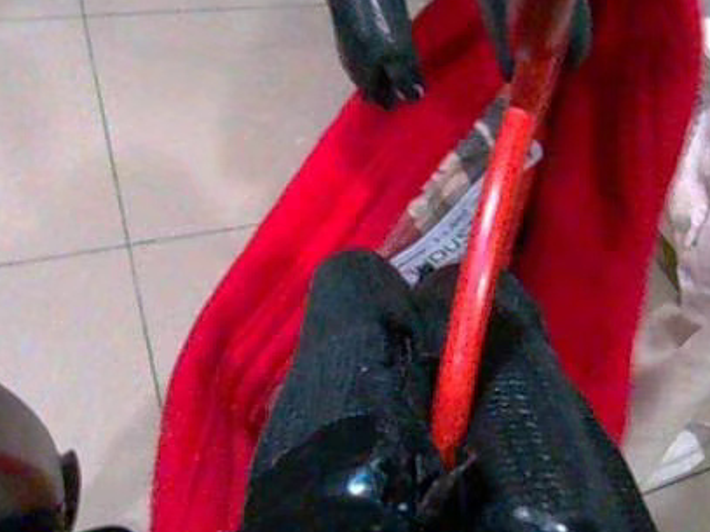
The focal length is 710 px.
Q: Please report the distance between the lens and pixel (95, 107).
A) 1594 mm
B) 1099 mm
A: B
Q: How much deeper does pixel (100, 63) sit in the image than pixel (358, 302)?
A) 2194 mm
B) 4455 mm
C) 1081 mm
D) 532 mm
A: C
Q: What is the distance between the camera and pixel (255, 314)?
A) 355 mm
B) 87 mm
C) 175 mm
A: C
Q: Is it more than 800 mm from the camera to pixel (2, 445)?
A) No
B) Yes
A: A
